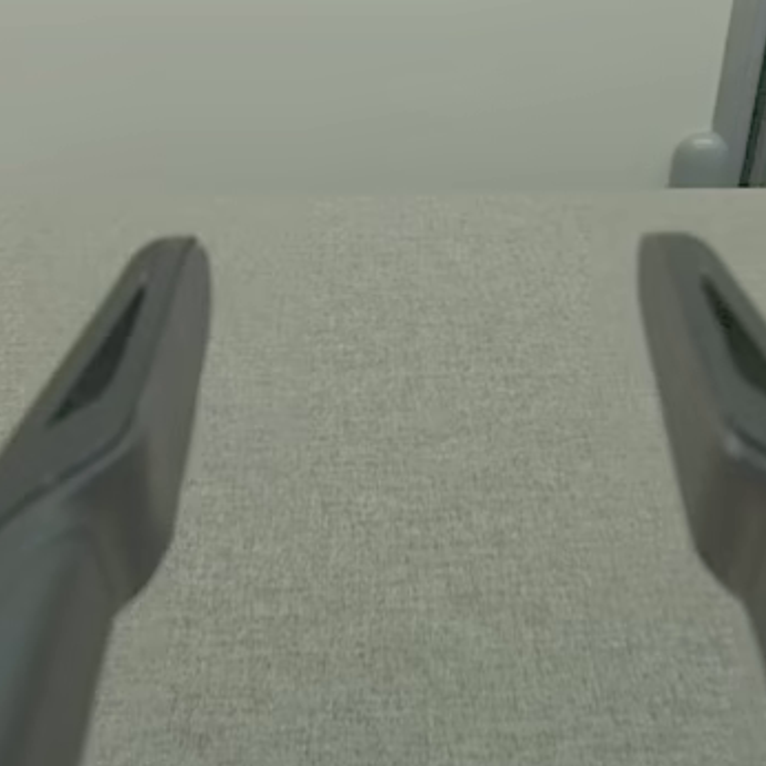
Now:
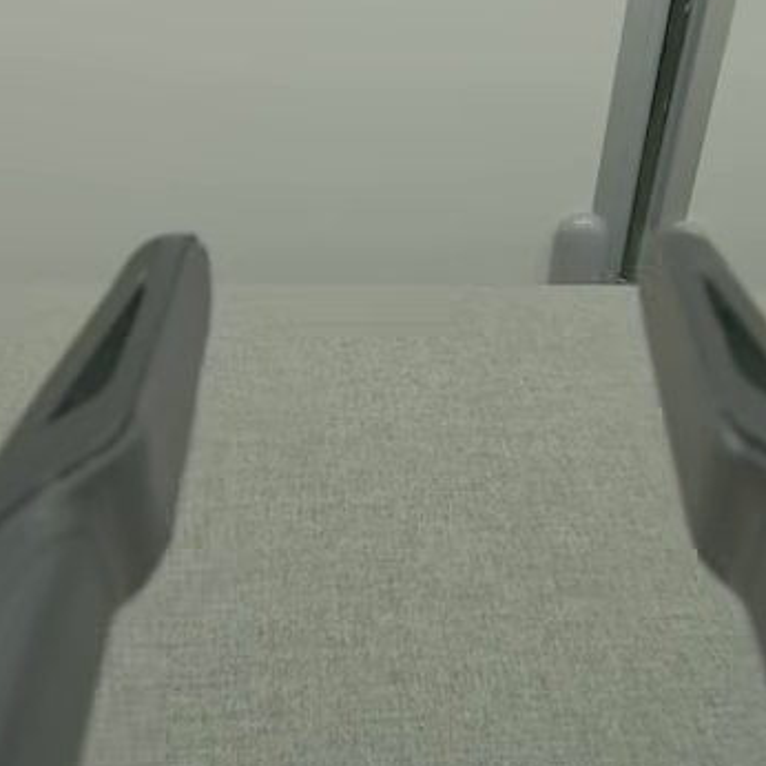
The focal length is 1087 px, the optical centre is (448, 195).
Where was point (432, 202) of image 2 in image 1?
[553, 122]
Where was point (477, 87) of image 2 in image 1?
[597, 6]
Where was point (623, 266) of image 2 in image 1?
[743, 175]
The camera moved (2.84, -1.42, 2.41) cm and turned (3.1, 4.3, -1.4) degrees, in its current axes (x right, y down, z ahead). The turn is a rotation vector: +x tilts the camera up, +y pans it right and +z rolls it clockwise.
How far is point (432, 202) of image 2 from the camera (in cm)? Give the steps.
Same point in image 1: (553, 122)
Lens distortion: small
Corrected for the turn = (553, 122) rotated by (-3.1, -4.3, 1.4) degrees = (472, 183)
Shift in x = 472 - 432 = 40 px
Pixels from centre = 472 - 448 = 24 px
Depth = (focal length · move right - pixels from centre · move ahead) / shift = (1087 · 2.84 - 24 · 2.41) / 40 = (3087.08 - 57.84) / 40 = 3029.24 / 40 = 75.7 cm
